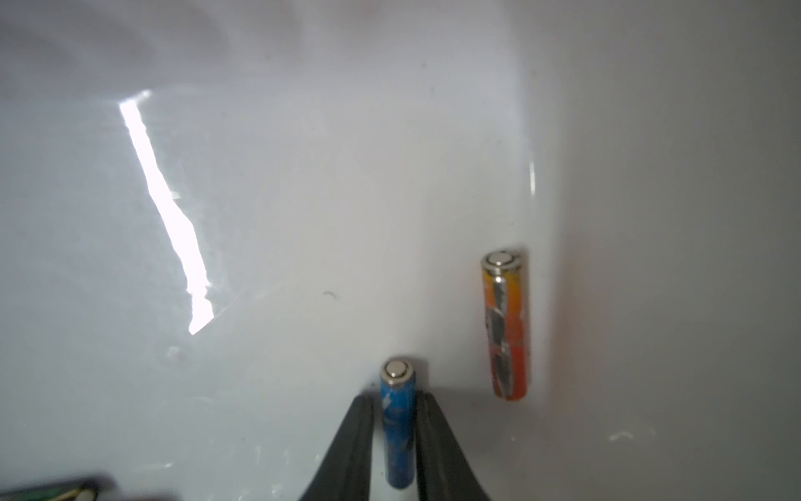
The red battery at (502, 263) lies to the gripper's right.
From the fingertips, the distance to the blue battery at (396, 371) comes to 0.8 in.
